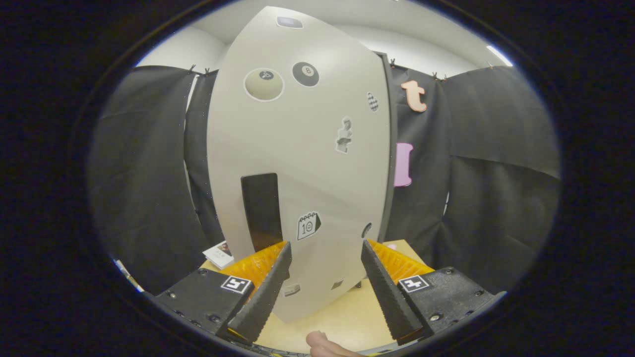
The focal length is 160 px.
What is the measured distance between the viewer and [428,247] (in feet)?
3.388

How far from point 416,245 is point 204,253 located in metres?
1.394

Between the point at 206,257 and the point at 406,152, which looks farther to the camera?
the point at 406,152

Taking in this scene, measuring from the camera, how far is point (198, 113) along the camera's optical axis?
76.0cm

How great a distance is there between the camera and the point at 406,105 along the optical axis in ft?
2.697

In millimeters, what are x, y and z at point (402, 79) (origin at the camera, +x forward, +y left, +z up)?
(774, -547, 830)

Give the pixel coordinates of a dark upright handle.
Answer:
(261,210)

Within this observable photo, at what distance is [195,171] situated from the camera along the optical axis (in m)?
0.835

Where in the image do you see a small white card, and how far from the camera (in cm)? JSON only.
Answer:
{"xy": [219, 255], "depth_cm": 56.0}

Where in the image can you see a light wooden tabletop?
[337, 317]

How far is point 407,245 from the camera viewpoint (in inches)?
34.37

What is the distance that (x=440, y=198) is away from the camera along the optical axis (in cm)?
95.9

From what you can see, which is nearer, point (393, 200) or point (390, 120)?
point (390, 120)

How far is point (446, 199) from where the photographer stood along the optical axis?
37.63 inches

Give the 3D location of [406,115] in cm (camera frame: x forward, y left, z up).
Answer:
(83.9, -53.5, 50.6)

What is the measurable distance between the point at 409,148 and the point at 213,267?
4.434ft

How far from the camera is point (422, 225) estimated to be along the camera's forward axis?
1.009 meters

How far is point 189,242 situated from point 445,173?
187.5 centimetres

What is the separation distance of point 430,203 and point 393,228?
0.346m
